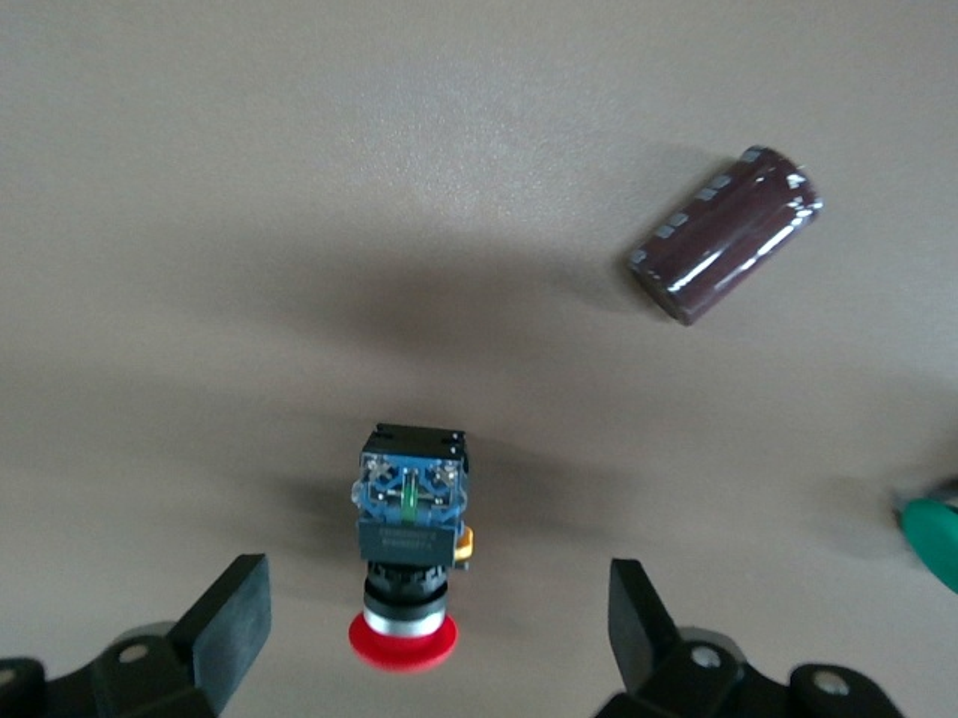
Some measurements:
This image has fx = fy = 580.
the red button at (407,561) distance to camera ... 19.2 centimetres
the dark cylinder at (728,232)_width ... 2.9 centimetres
lens-to-dark cylinder at (728,232) distance ... 17.0 centimetres
